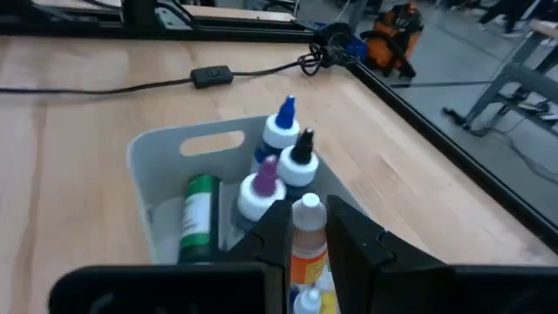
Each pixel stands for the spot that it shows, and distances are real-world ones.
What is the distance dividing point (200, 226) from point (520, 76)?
8.889ft

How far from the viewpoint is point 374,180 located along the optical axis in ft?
1.149

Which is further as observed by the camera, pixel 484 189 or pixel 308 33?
pixel 308 33

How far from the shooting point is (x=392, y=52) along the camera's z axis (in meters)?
2.533

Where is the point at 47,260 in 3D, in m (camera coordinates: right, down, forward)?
(-0.171, 0.074, 0.206)

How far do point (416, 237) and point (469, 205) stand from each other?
11.3 cm

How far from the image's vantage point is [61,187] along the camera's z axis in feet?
0.822

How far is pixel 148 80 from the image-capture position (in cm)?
39.5

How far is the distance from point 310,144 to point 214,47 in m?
0.404

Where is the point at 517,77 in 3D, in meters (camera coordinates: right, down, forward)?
(1.766, -0.608, 2.102)

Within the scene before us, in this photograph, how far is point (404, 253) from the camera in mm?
64

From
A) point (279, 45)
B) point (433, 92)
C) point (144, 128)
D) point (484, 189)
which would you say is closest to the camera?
point (144, 128)

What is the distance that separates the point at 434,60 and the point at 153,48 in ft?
12.051

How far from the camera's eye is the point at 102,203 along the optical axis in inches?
9.77

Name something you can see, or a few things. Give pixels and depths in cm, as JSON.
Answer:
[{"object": "white cap", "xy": [307, 214], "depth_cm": 9.7}, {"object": "orange bottle", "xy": [307, 249], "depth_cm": 10.2}]

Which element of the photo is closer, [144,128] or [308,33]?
[144,128]

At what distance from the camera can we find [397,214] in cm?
31.9

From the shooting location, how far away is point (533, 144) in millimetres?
2342
